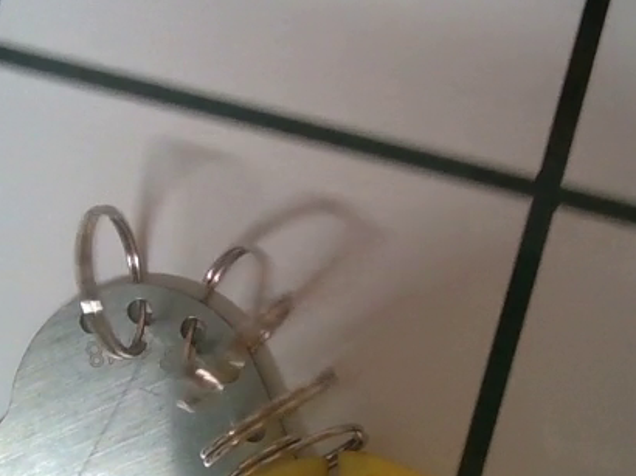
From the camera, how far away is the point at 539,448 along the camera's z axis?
0.310 ft

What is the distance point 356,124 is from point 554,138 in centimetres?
3.2

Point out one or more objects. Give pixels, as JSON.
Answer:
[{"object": "keyring", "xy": [79, 428]}, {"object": "wire rings", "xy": [110, 273]}]

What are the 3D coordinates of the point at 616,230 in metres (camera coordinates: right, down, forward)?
(0.047, -0.001, 0.096)

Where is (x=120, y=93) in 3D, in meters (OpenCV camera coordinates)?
(-0.033, -0.024, 0.104)

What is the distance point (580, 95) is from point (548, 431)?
53 mm

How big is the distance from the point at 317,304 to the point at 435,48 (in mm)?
45

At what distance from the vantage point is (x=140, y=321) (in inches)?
3.99

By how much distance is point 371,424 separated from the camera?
97 mm

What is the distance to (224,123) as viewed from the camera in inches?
4.03

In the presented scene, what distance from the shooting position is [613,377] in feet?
0.31

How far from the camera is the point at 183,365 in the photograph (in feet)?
0.33

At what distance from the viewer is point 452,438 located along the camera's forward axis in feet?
0.31

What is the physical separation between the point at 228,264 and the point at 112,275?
0.02 m

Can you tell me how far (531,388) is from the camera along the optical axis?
95 mm
